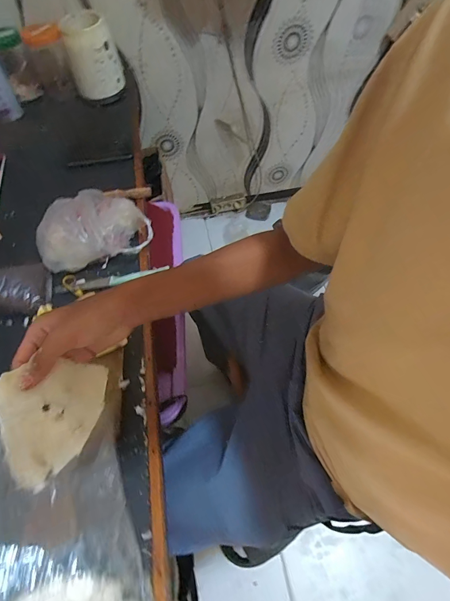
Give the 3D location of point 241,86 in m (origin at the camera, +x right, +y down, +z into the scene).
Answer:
(0.049, -0.701, 1.091)

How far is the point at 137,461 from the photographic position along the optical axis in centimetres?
44.0

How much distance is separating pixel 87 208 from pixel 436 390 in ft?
1.969

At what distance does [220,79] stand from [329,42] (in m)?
0.339

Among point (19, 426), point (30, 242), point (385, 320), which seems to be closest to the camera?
point (385, 320)

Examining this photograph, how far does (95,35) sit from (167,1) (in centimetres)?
26.8

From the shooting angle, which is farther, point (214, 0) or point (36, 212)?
point (214, 0)

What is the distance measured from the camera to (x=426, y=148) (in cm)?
21.6

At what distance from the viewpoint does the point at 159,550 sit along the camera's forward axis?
38.7 centimetres

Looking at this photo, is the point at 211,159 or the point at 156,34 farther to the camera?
the point at 211,159

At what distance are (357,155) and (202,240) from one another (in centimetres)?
119.6

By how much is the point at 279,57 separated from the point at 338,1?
19.4cm

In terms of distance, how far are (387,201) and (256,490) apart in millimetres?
421

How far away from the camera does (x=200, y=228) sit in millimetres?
1442

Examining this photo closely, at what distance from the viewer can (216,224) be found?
4.793ft

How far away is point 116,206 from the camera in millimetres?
636

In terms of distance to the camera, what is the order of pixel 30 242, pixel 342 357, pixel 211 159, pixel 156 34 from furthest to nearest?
pixel 211 159
pixel 156 34
pixel 30 242
pixel 342 357

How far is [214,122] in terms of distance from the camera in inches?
45.09

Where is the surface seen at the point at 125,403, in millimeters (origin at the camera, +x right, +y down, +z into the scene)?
(-146, 148, 477)

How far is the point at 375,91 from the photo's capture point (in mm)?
245

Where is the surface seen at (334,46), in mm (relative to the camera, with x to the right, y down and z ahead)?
(332, -774, 1034)

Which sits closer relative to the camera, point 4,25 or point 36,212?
point 36,212

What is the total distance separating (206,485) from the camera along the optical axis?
484 mm
